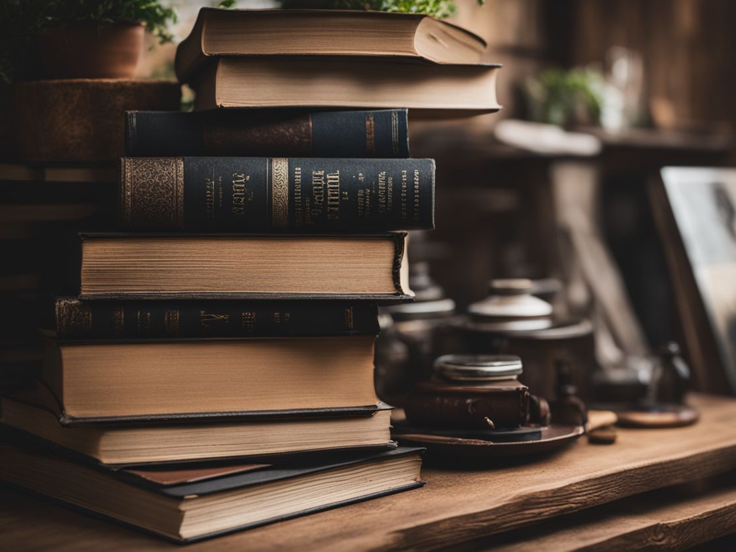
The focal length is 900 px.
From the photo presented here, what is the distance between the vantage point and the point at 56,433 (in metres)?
0.90

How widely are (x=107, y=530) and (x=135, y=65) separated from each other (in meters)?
0.54

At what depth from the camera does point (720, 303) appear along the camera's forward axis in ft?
4.66

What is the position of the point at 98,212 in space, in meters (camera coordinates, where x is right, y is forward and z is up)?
(-0.31, 1.03, 0.07)

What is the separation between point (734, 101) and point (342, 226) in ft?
9.47

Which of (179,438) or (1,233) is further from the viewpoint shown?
(1,233)

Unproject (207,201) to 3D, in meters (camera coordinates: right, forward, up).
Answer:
(-0.16, 0.88, 0.07)

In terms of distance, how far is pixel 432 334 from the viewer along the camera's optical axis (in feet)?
4.32

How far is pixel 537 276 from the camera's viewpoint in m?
2.46

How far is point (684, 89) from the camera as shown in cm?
367

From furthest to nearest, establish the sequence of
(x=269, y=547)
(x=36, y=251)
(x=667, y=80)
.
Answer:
(x=667, y=80)
(x=36, y=251)
(x=269, y=547)

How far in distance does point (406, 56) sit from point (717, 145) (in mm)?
2656

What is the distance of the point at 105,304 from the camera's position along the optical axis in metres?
0.85

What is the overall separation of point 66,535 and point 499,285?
68cm

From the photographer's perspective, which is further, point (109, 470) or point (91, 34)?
point (91, 34)

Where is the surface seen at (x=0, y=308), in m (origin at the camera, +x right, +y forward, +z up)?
(-0.43, 1.07, -0.04)

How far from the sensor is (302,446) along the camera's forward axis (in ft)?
2.91

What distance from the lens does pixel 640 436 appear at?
1.16m

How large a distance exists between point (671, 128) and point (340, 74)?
283 centimetres

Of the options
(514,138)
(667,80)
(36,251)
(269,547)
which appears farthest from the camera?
(667,80)

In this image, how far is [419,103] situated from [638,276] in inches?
107

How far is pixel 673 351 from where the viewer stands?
1.31 metres
